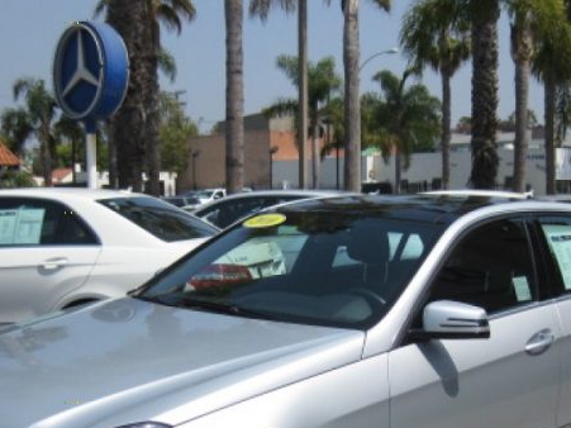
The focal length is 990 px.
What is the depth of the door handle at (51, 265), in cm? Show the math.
Endpoints: (37, 268), (68, 259)
True size ≈ 26.0 cm
Size in pixels = sqrt((68 - 37)^2 + (268 - 259)^2) = 32 px
Distance = focal length * true size / size in pixels = 990 * 26.0 / 32 = 804.4 cm
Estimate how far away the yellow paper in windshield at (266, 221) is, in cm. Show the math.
Endpoints: (242, 223), (286, 218)
True size ≈ 23.2 cm
Size in pixels = sqrt((286 - 242)^2 + (223 - 218)^2) = 44 px
Distance = focal length * true size / size in pixels = 990 * 23.2 / 44 = 522.0 cm
